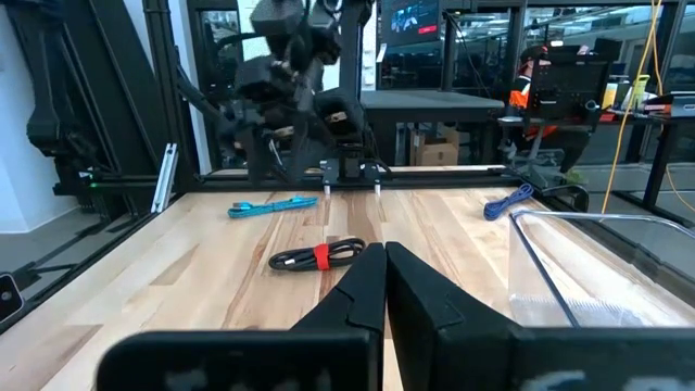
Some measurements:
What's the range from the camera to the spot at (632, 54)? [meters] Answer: roughly 3.260 meters
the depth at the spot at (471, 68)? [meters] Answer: roughly 3.344 meters
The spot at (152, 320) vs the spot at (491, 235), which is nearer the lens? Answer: the spot at (152, 320)
